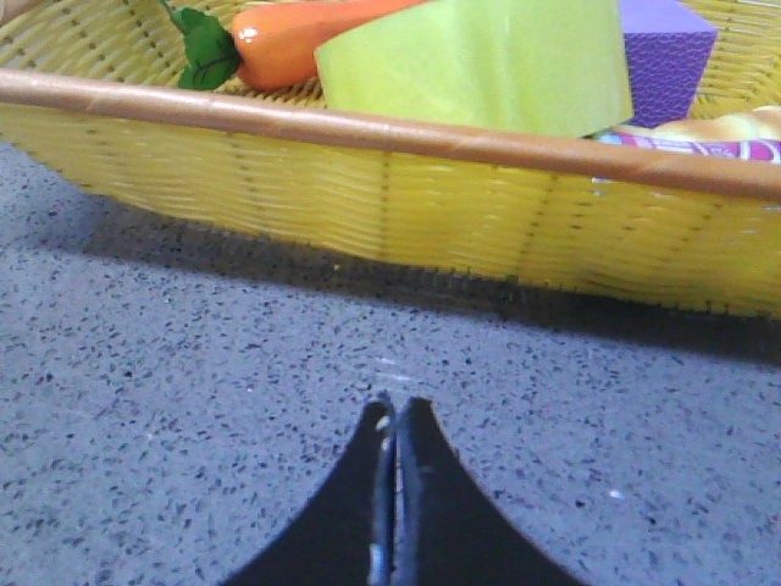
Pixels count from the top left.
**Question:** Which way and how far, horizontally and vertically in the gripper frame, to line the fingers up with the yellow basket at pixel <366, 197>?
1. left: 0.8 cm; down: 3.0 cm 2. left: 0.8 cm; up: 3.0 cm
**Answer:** 2.

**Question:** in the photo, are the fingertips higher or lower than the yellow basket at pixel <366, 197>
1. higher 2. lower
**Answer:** 2.

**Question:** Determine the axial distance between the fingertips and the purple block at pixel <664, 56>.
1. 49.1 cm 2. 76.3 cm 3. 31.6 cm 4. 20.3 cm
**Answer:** 4.

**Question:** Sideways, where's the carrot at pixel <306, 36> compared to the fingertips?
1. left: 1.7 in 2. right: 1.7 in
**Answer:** 1.

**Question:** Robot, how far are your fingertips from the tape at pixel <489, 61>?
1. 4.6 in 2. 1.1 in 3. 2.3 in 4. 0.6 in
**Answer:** 1.

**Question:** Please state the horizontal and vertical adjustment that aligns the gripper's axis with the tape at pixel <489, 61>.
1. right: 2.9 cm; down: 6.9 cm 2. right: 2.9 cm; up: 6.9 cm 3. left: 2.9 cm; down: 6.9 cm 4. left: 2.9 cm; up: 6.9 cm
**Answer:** 2.

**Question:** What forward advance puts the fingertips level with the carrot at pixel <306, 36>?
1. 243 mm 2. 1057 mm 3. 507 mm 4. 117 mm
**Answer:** 1.

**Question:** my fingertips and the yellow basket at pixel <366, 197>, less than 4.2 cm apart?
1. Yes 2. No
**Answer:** 2.

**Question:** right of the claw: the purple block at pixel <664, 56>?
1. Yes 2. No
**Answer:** 1.

